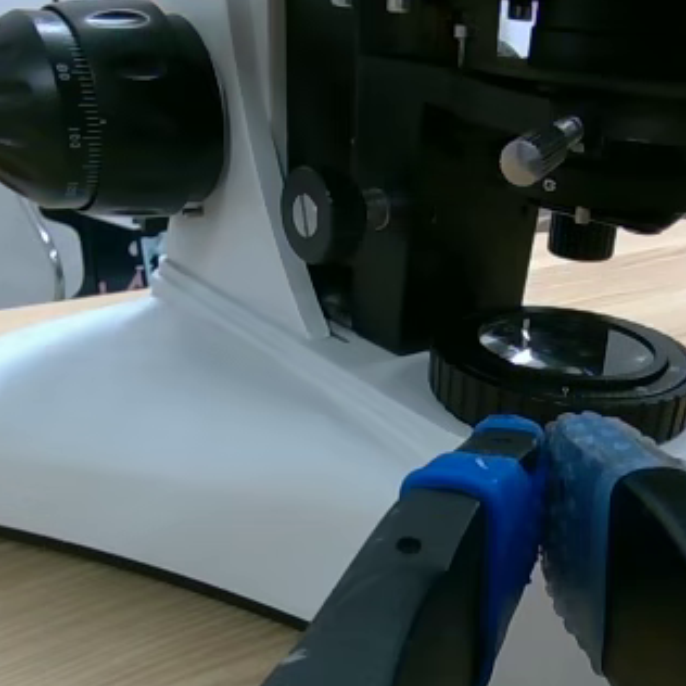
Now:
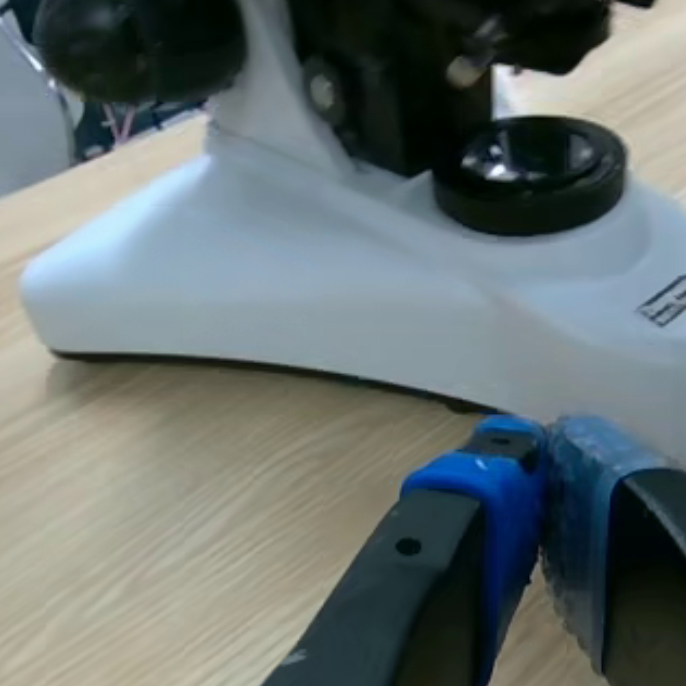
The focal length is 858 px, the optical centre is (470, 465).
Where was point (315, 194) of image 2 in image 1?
[272, 355]
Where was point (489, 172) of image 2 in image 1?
[513, 357]
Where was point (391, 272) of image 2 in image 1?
[351, 468]
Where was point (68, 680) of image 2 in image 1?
out of view
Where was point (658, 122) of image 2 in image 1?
hidden
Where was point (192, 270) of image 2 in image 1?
[80, 422]
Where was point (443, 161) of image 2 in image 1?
[452, 337]
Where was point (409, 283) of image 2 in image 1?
[373, 487]
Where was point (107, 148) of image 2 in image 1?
hidden
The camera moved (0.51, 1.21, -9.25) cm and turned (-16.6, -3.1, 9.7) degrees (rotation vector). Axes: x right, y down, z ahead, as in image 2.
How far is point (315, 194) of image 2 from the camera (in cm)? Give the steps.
Same point in image 1: (272, 355)
Lens distortion: small
With the camera's turn undone = (272, 355) rotated by (16.6, 3.1, -9.7) degrees = (268, 124)
Shift in y = 124 - 194 = -70 px
Pixels from centre = 124 - 465 = -341 px
Depth = (focal length · move down - pixels from centre · move ahead) / shift = (858 · 1.21 - (-341) · (-9.25)) / (-70) = (1038.18 - 3154.25) / (-70) = -2116.07 / (-70) = 30.2 cm
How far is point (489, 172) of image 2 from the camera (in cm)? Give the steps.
Same point in image 1: (513, 357)
Lens distortion: small
With the camera's turn undone = (513, 357) rotated by (16.6, 3.1, -9.7) degrees = (523, 77)
Shift in y = 77 - 172 = -95 px
Pixels from centre = 77 - 465 = -388 px
Depth = (focal length · move down - pixels from centre · move ahead) / shift = (858 · 1.21 - (-388) · (-9.25)) / (-95) = (1038.18 - 3589) / (-95) = -2550.82 / (-95) = 26.9 cm
